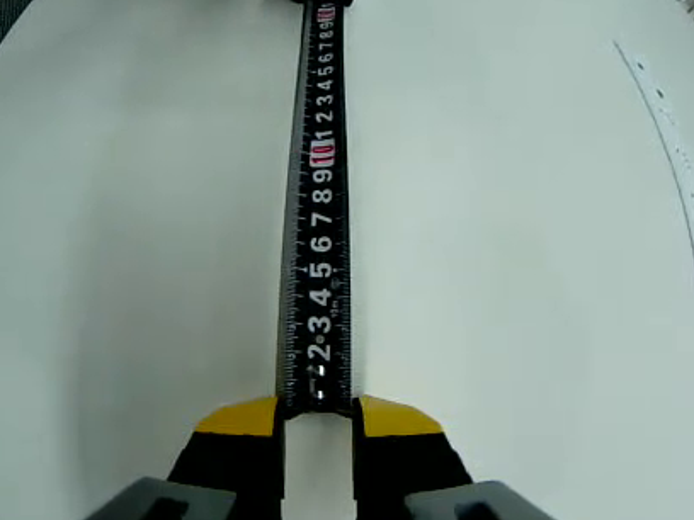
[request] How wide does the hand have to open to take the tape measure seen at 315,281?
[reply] That'd be about 2.3 centimetres.
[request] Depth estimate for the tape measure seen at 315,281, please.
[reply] Close to 12.5 centimetres.
